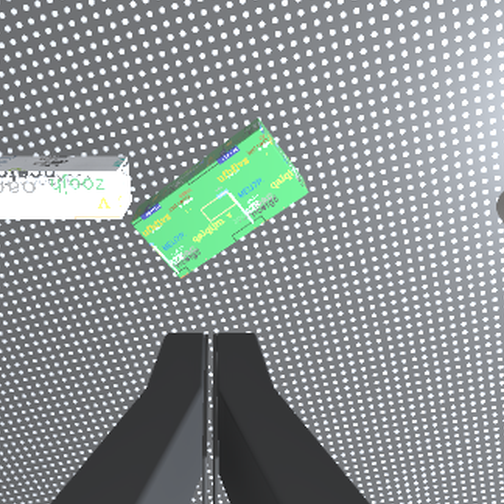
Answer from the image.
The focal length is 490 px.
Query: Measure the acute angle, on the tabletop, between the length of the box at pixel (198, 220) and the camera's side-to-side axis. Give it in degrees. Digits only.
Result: 36
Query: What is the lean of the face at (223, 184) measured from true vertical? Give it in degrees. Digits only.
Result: 90
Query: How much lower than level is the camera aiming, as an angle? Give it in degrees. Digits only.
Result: 63
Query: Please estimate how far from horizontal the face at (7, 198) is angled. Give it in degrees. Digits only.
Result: 0
